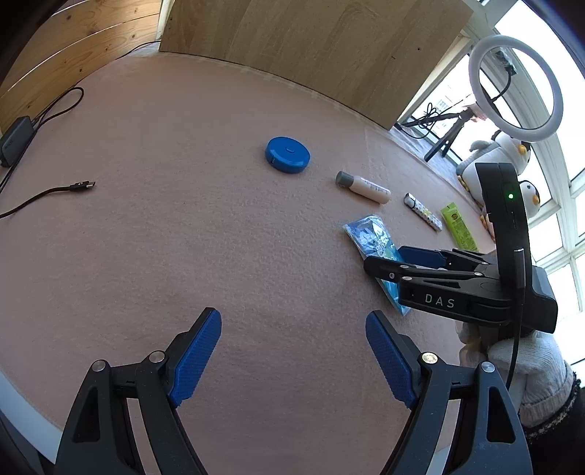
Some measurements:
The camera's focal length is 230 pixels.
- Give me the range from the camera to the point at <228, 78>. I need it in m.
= 0.290
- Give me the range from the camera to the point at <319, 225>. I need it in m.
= 0.217
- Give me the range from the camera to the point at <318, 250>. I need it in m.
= 0.204
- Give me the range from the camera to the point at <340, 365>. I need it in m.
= 0.164
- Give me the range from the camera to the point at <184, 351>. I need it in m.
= 0.074
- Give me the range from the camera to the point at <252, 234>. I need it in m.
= 0.186
